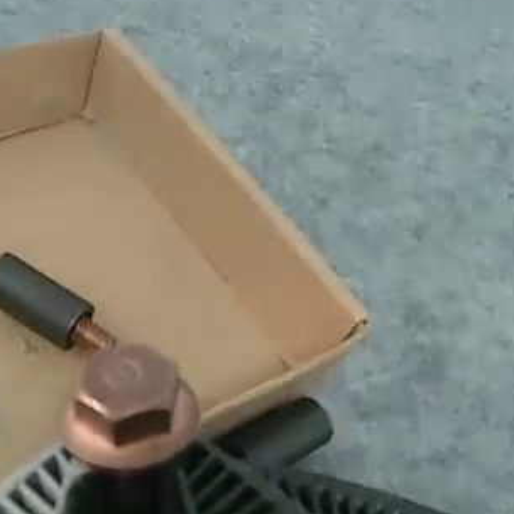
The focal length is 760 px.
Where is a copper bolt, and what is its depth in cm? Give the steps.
Location: (131, 416)
Edge pixels: (70, 408), (198, 408)
Size in the image = 198 − 70 = 128 px
True size ≈ 2.0 cm
Depth = focal length × true size / size in the image = 760 × 2.0 / 128 = 11.9 cm
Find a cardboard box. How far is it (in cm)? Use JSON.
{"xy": [68, 151], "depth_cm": 28.1}
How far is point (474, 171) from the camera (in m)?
0.33
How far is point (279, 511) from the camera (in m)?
0.10
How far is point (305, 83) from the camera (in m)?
0.34
